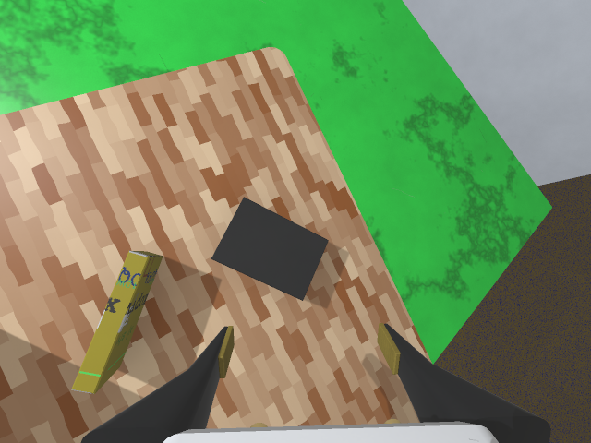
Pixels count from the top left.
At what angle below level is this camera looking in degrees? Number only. 74
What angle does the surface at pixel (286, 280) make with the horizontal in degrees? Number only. 0
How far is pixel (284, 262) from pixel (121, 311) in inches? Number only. 5
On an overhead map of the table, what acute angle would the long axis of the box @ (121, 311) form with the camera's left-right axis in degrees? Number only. 73
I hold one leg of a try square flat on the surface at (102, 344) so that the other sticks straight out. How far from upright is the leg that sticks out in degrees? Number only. 0
